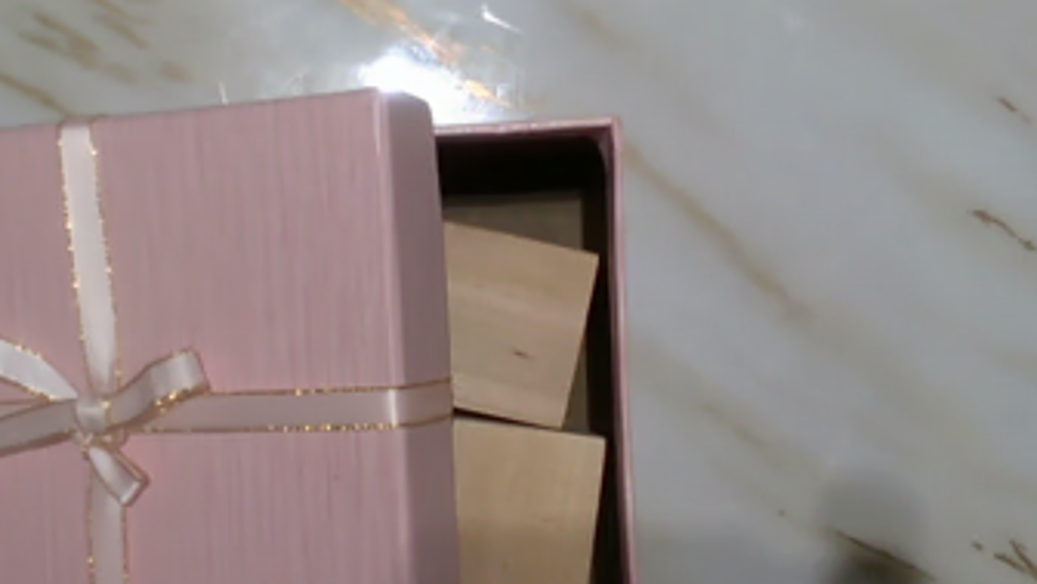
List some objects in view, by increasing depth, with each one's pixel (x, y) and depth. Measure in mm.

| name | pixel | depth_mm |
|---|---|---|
| wooden block | [520, 307] | 376 |
| wooden block | [560, 220] | 420 |

